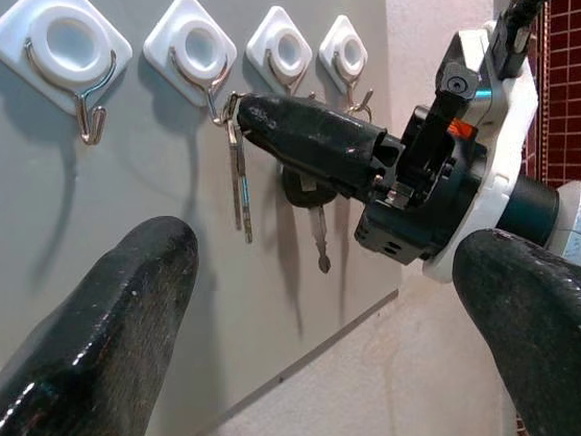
Which is the far one, pixel (x=65, y=233) or pixel (x=283, y=263)?
Pixel (x=283, y=263).
Compute the norm of the vector from pixel (x=65, y=233) to pixel (x=374, y=349).
28.5 cm.
Please tell me the depth of pixel (x=13, y=100) as seen from the camera.
15.7 cm.
State how much farther from the camera pixel (x=374, y=349) is than pixel (x=101, y=164).
19.4 cm.
